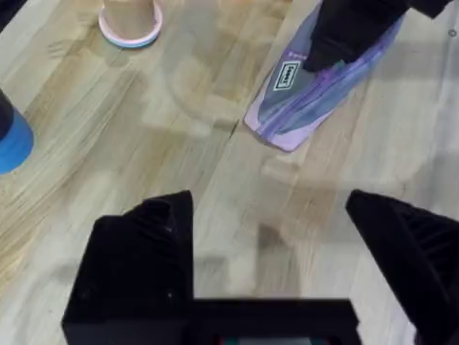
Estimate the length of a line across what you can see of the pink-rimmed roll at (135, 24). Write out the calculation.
Real size ≈ 7.8 cm
Opposite edges: (98, 24), (162, 24)
Size in pixels = 162 - 98 = 64 px
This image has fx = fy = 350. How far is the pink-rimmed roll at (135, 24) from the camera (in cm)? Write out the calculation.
Depth = focal length · real size / size in pixels = 350 · 7.8 / 64 = 42.7 cm
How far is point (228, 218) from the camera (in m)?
0.382
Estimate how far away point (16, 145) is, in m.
0.367
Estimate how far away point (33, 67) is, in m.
0.425
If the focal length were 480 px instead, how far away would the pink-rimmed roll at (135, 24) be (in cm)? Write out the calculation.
Depth = focal length · real size / size in pixels = 480 · 7.8 / 64 = 58.5 cm
